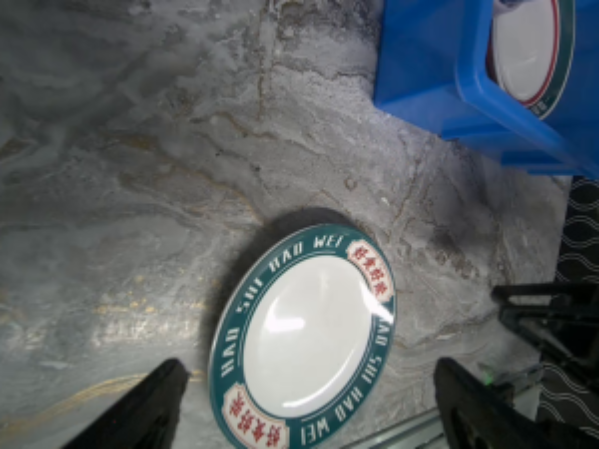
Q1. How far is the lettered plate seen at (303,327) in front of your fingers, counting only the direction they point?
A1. 96 millimeters more.

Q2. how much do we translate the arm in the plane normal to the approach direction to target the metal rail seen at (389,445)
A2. Shift it 96 millimeters right and 280 millimeters down.

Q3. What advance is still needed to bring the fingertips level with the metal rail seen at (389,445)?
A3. About 108 millimeters along the axis.

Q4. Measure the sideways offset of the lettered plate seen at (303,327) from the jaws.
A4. My estimate is 4 millimeters left.

